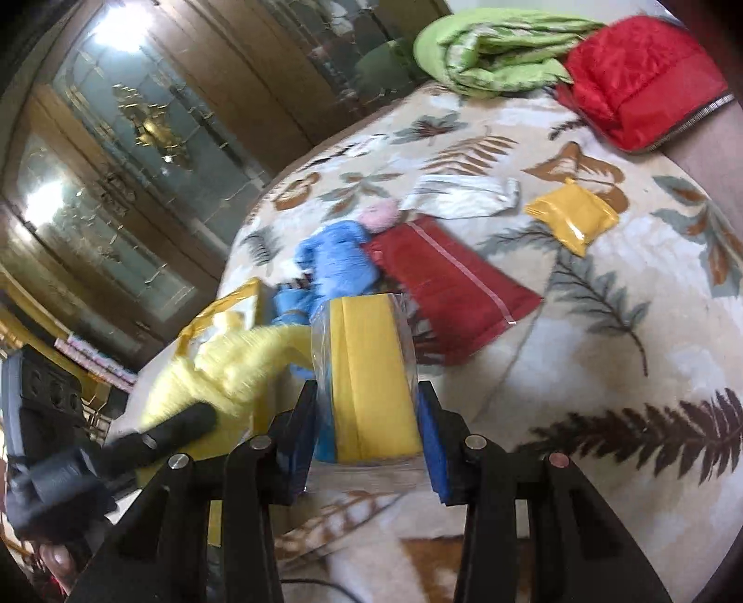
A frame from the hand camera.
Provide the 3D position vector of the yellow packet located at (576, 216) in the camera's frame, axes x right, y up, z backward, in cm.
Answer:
(16.6, 7.8, -17.5)
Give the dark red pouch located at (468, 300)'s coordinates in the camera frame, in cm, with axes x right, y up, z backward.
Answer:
(7.0, 1.0, -19.2)
